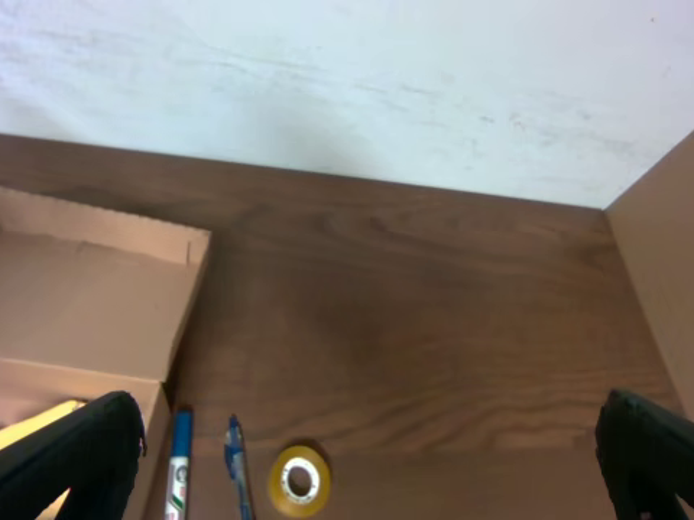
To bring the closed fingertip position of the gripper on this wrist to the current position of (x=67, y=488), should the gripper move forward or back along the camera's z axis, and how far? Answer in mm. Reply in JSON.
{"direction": "back", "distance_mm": 19}

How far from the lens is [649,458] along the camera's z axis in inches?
3.03

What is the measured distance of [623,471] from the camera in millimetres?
85

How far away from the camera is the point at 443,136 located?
0.59 m

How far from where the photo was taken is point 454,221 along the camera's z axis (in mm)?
640

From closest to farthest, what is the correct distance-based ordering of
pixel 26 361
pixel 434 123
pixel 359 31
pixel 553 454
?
pixel 26 361
pixel 359 31
pixel 553 454
pixel 434 123

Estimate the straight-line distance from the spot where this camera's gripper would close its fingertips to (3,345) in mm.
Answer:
363

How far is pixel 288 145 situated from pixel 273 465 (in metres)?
0.37

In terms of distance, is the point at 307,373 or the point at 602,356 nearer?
the point at 307,373

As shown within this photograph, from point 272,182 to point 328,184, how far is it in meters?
0.07

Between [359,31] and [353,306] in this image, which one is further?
[353,306]

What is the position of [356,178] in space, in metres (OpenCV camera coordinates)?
(0.013, -0.111, 0.640)

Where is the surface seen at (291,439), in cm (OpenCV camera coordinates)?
(-5.2, 17.1, 44.8)

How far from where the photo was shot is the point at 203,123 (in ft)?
1.81

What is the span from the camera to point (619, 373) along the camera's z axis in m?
0.57

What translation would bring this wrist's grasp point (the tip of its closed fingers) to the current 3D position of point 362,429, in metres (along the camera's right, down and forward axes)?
(0.012, 0.135, 0.372)

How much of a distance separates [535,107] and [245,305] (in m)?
0.41

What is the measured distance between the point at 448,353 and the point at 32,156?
0.52 m

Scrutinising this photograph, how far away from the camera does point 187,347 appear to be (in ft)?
1.55

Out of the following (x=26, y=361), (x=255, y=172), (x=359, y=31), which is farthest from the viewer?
(x=255, y=172)

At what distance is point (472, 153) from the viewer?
2.020ft

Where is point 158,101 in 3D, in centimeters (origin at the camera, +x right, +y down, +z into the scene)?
(-20.8, -17.5, 52.5)

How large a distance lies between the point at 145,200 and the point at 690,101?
66.4 centimetres

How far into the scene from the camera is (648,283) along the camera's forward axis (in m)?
0.63

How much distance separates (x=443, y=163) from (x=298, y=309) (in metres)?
0.28

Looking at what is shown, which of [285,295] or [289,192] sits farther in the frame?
[289,192]

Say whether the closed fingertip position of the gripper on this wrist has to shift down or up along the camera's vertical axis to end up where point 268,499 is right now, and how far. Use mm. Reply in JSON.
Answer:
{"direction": "down", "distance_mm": 177}
